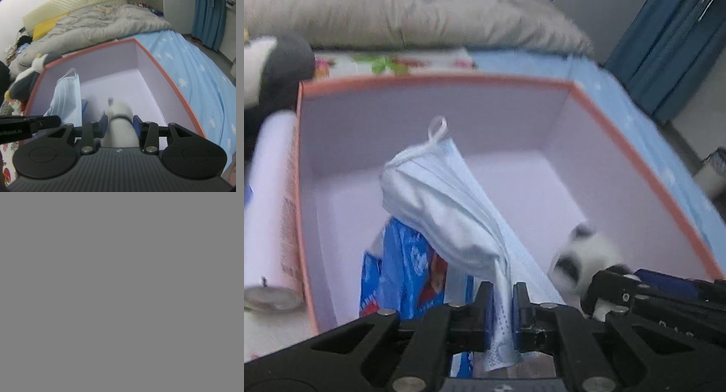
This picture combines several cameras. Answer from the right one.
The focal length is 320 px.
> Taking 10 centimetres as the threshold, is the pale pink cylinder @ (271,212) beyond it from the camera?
Yes.
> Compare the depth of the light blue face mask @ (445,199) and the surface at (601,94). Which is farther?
The surface at (601,94) is further.
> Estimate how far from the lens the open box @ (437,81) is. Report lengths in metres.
Roughly 0.293 metres.
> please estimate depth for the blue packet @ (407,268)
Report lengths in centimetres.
About 19.4 centimetres from the camera.
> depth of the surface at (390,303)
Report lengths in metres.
0.189 metres.
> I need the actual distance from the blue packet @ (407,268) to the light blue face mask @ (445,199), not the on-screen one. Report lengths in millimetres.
Looks like 55 millimetres.
